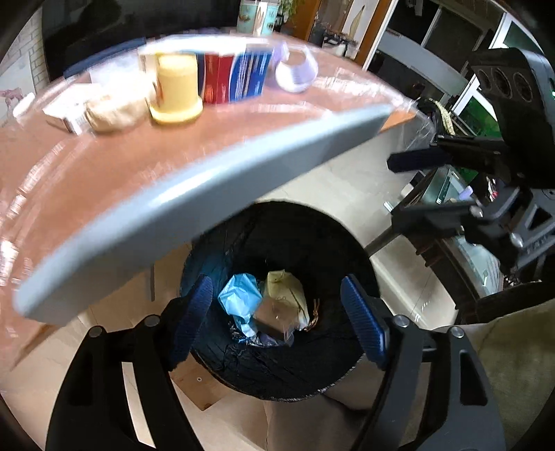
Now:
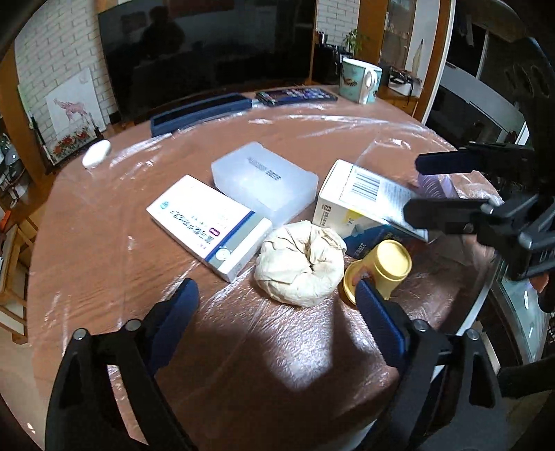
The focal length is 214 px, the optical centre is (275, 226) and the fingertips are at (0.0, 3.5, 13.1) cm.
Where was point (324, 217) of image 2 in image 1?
[144, 67]
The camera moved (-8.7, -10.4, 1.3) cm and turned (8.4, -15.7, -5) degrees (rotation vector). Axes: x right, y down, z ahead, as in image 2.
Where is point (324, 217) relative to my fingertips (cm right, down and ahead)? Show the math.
Match in image 1: (144, 67)
Lens distortion: too large to triangulate
Estimated depth ≈ 13.3 cm
Right of the camera = (x - centre x) * depth / focal length = (324 - 275) * 13.3 / 214 = 3.0 cm
Down from the camera = (y - centre y) * depth / focal length = (217 - 226) * 13.3 / 214 = -0.6 cm
From the fingertips = (right, down, depth) - fingertips = (3.0, -0.6, 13.3) - (0.0, 3.5, 13.1) = (3.0, -4.1, 0.2) cm
Would the fingertips close on that exact spot? no
